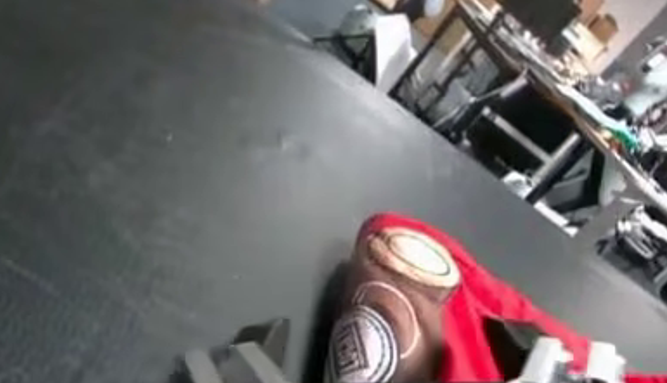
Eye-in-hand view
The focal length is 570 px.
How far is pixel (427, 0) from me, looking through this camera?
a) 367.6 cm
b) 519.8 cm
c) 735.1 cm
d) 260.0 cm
a
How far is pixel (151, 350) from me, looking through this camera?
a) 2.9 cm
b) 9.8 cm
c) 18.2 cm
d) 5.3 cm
c
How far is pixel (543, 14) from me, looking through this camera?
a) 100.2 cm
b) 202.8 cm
b
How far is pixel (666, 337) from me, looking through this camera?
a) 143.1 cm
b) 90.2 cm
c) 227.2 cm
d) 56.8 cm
d
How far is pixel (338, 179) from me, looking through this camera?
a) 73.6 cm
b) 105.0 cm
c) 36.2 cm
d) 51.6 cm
c
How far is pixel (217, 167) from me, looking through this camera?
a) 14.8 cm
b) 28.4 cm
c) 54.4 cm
b
